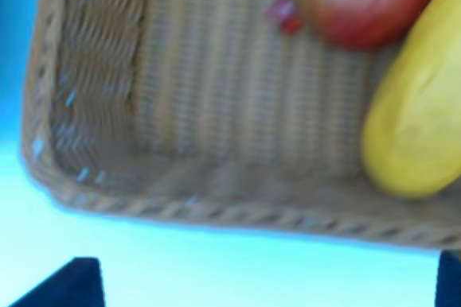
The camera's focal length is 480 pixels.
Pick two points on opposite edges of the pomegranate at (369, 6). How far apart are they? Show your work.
Actual span: about 8.7 cm
Endpoints: (275, 6), (424, 6)
Span in pixels = 424 - 275 = 149 px
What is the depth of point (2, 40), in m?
0.293
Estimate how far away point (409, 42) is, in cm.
23.9
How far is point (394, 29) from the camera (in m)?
0.253
